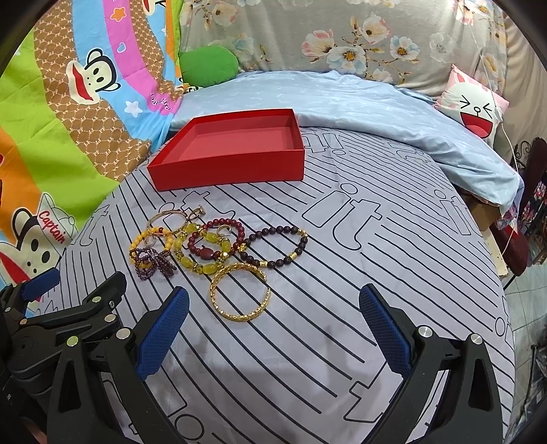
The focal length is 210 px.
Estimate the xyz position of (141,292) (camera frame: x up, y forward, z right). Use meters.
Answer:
(-0.068, 0.189, -0.144)

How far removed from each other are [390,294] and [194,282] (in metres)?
0.20

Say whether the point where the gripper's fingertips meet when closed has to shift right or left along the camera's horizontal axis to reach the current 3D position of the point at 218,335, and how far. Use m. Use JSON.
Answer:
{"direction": "left", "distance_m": 0.049}

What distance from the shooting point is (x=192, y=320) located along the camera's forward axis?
0.561 feet

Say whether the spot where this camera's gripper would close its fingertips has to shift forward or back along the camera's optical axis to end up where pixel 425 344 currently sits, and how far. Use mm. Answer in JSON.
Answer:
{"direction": "back", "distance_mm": 74}

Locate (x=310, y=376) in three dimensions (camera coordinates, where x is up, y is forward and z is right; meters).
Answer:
(-0.114, 0.135, 0.028)

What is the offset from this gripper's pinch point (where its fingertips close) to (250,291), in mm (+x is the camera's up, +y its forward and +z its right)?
(-22, 63, -24)

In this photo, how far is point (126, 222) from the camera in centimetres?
26.4

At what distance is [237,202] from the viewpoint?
27.6 centimetres

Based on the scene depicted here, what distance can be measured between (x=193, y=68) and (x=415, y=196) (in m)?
1.09

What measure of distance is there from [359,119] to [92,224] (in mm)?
594

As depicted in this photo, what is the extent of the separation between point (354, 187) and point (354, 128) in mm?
234

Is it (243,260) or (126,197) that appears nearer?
(243,260)

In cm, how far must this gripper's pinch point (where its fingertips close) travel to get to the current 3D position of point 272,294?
6.4

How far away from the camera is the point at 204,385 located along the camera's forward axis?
0.425ft

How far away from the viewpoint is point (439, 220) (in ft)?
0.77

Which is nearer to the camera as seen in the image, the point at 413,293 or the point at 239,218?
the point at 413,293

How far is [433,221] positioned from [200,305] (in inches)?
12.14

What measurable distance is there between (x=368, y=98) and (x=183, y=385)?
35.32 inches

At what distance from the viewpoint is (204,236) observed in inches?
9.33

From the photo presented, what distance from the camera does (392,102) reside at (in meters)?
0.61

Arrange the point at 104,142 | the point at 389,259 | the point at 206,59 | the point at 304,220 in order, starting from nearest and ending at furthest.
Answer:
1. the point at 389,259
2. the point at 304,220
3. the point at 104,142
4. the point at 206,59

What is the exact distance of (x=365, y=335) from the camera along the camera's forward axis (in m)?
0.15

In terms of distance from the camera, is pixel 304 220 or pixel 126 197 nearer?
pixel 304 220

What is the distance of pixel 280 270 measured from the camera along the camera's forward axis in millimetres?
206

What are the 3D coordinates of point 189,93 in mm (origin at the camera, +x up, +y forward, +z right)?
(635, 776, -395)

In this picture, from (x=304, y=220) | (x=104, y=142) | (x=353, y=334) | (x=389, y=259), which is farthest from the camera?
(x=104, y=142)
